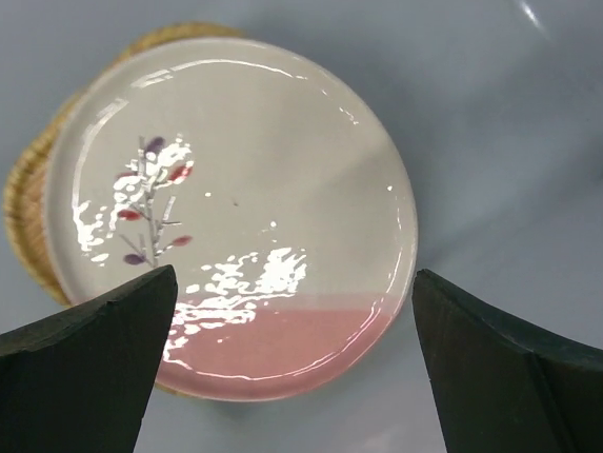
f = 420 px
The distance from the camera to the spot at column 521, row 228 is 9.6 inches.
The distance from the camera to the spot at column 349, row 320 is 8.8 inches.
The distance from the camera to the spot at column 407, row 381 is 10.8 inches.
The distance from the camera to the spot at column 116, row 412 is 4.2 inches.
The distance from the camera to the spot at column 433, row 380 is 5.0 inches.
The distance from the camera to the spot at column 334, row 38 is 10.1 inches.
